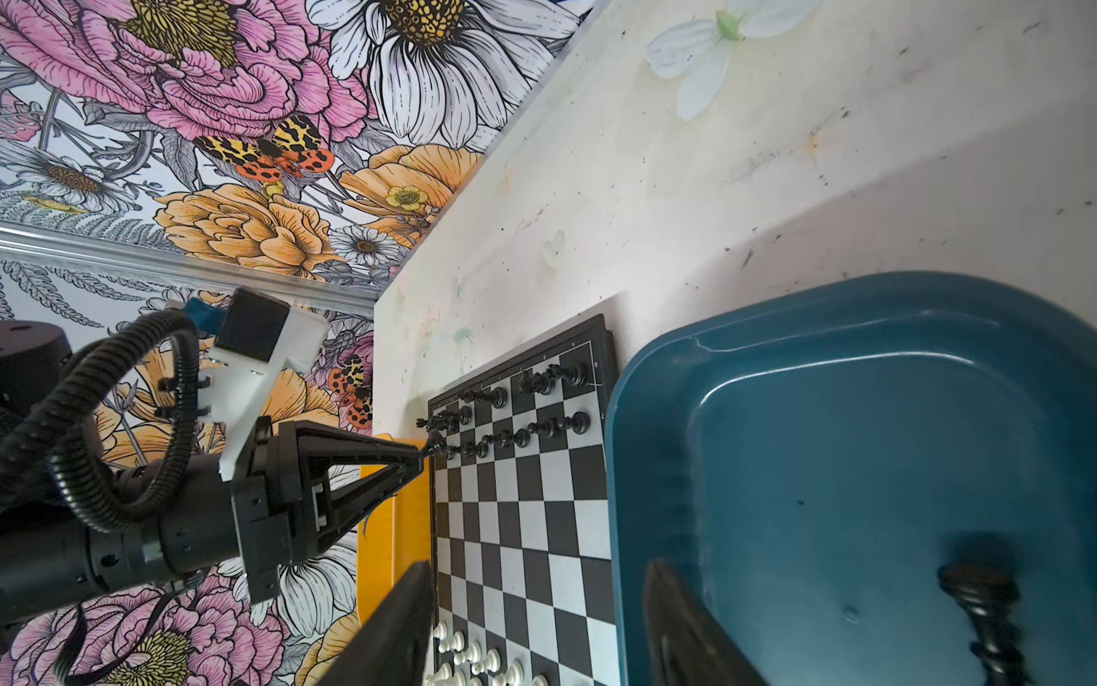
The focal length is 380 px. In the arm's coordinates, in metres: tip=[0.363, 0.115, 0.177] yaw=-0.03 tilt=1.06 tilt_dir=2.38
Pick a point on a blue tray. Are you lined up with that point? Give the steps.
Blue tray: pixel (851, 434)
Where the gripper would land if it went straight down: (792, 503)
Error right in the image ~ 0.027 m
Error up in the image ~ 0.032 m
Image right, in the arm's axes = (cos(yaw), sin(yaw)) = (cos(-0.03), sin(-0.03)) = (1.000, -0.030)
Image up, in the arm's axes = (-sin(yaw), cos(yaw)) = (0.030, 1.000)
Move = error right * image right + error up * image up = 0.027 * (1.000, -0.030) + 0.032 * (0.030, 1.000) = (0.028, 0.031) m
New position = tip + move = (0.363, 0.115) + (0.028, 0.031) = (0.391, 0.146) m
Distance to move = sqrt(0.028**2 + 0.031**2) = 0.042 m
Lined up (within 0.02 m)? 0.042 >= 0.02, so no
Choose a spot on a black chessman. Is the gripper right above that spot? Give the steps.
Black chessman: pixel (980, 587)
Where the gripper would land if it went straight down: (792, 503)
Error right in the image ~ 0.062 m
Error up in the image ~ -0.016 m
Image right, in the arm's axes = (cos(yaw), sin(yaw)) = (cos(-0.03), sin(-0.03)) = (1.000, -0.030)
Image up, in the arm's axes = (-sin(yaw), cos(yaw)) = (0.030, 1.000)
Move = error right * image right + error up * image up = 0.062 * (1.000, -0.030) + (-0.016) * (0.030, 1.000) = (0.062, -0.018) m
New position = tip + move = (0.363, 0.115) + (0.062, -0.018) = (0.425, 0.097) m
Distance to move = sqrt(0.062**2 + (-0.018)**2) = 0.065 m
Lined up (within 0.02 m)? 0.065 >= 0.02, so no
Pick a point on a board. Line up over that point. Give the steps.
Board: pixel (520, 518)
Where the gripper would land if it went straight down: (792, 503)
Error right in the image ~ -0.210 m
Error up in the image ~ -0.038 m
Image right, in the arm's axes = (cos(yaw), sin(yaw)) = (cos(-0.03), sin(-0.03)) = (1.000, -0.030)
Image up, in the arm's axes = (-sin(yaw), cos(yaw)) = (0.030, 1.000)
Move = error right * image right + error up * image up = -0.210 * (1.000, -0.030) + (-0.038) * (0.030, 1.000) = (-0.211, -0.032) m
New position = tip + move = (0.363, 0.115) + (-0.211, -0.032) = (0.152, 0.083) m
Distance to move = sqrt((-0.211)**2 + (-0.032)**2) = 0.213 m
Lined up already (within 0.02 m)? 0.213 >= 0.02, so no
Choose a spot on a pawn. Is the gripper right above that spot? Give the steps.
Pawn: pixel (489, 665)
Where the gripper would land if it went straight down: (792, 503)
Error right in the image ~ -0.251 m
Error up in the image ~ -0.164 m
Image right, in the arm's axes = (cos(yaw), sin(yaw)) = (cos(-0.03), sin(-0.03)) = (1.000, -0.030)
Image up, in the arm's axes = (-sin(yaw), cos(yaw)) = (0.030, 1.000)
Move = error right * image right + error up * image up = -0.251 * (1.000, -0.030) + (-0.164) * (0.030, 1.000) = (-0.256, -0.156) m
New position = tip + move = (0.363, 0.115) + (-0.256, -0.156) = (0.107, -0.041) m
Distance to move = sqrt((-0.256)**2 + (-0.156)**2) = 0.300 m
Lined up (within 0.02 m)? 0.300 >= 0.02, so no
